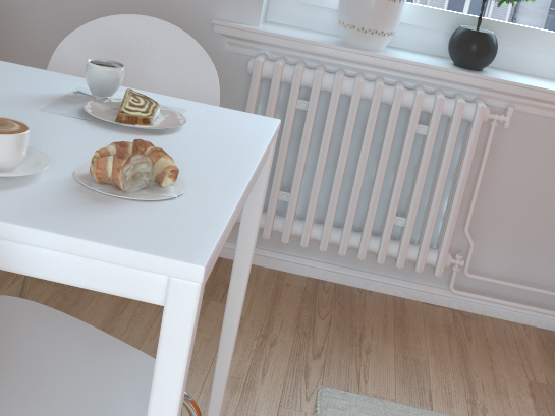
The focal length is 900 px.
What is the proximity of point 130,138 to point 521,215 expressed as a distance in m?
1.77

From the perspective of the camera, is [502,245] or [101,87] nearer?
[101,87]

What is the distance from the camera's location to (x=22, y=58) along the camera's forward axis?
301cm

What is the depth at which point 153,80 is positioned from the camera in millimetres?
2247

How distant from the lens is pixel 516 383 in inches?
105

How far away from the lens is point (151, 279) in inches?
44.6

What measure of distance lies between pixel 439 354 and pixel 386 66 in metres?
0.90

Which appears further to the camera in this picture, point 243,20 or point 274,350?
point 243,20

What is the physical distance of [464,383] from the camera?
102 inches

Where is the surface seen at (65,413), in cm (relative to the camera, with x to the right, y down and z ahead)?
(-31, 30, 133)

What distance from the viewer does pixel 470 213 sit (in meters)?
2.92

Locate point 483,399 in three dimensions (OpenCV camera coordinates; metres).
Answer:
(0.57, 0.53, 2.53)

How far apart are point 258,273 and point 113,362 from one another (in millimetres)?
1605

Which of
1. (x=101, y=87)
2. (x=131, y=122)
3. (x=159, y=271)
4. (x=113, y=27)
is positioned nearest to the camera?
(x=159, y=271)

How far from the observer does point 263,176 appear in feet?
6.22

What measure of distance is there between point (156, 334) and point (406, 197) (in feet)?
3.21

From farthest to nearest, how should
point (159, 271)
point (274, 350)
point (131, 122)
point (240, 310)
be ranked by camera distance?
point (274, 350) > point (240, 310) > point (131, 122) > point (159, 271)

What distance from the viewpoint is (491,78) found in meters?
2.78

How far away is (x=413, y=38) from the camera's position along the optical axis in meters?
3.02

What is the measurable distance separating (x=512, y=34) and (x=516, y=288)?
84 centimetres

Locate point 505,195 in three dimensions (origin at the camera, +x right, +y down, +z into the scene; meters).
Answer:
(0.75, -0.04, 2.96)

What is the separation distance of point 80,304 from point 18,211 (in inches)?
58.8

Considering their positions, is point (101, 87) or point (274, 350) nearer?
point (101, 87)
